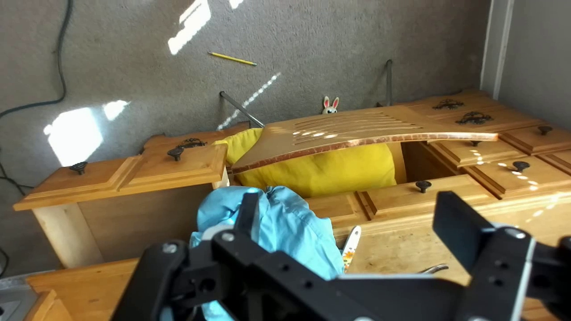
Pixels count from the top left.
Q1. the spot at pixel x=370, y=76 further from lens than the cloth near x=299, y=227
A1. Yes.

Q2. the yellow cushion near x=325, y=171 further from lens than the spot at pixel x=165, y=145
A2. No.

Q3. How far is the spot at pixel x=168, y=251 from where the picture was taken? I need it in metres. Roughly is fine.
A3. Approximately 0.10 metres.

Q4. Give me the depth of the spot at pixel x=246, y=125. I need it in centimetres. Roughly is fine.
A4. Approximately 124 centimetres.

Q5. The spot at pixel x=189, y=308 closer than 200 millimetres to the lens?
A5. Yes.

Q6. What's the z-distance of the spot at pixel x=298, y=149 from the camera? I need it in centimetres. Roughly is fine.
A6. Approximately 48 centimetres.

